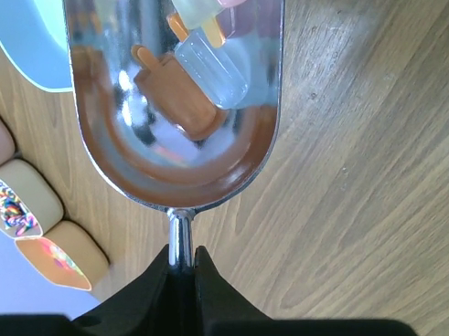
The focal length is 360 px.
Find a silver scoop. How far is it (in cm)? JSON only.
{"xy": [177, 175], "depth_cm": 10.9}
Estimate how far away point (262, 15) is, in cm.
9.9
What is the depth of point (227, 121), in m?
0.106
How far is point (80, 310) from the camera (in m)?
0.712
